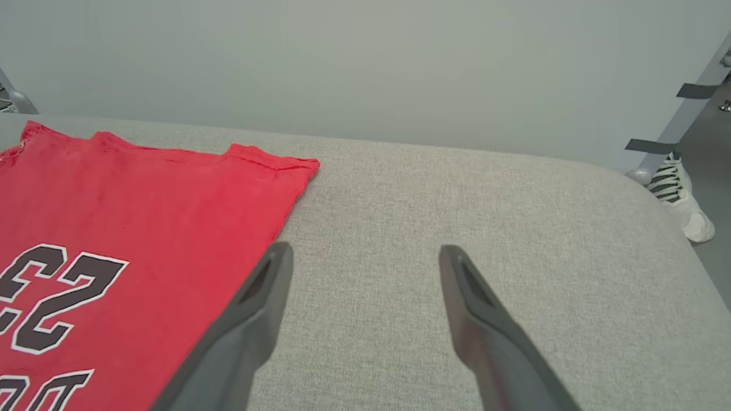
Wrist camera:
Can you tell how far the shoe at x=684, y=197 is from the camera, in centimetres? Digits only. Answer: 68.9
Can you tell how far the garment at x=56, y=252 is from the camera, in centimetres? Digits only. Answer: 28.9
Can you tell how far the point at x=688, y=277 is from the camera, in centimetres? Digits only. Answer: 32.1
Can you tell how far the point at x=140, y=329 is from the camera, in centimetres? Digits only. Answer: 24.9
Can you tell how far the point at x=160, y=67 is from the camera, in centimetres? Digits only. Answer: 62.7
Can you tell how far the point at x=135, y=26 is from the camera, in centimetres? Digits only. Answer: 57.9
